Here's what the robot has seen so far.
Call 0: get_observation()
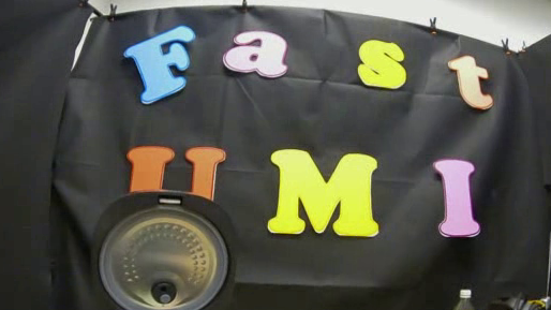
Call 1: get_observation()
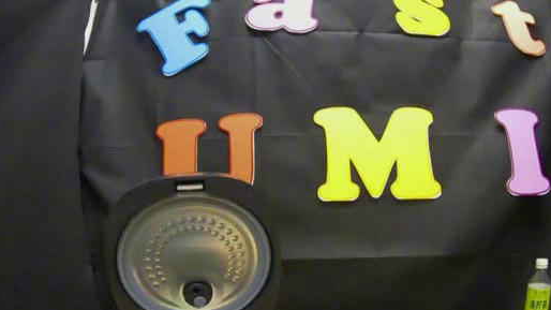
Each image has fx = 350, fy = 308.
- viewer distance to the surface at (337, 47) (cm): 95
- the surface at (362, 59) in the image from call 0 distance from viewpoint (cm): 117
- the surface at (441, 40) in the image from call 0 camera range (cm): 125
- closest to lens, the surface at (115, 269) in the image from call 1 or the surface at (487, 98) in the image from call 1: surface at (115, 269) in the image from call 1
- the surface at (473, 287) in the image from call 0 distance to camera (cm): 86
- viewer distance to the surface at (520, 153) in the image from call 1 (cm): 80
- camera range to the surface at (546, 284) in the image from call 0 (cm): 76
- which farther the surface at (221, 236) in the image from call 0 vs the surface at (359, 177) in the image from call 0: surface at (359, 177) in the image from call 0
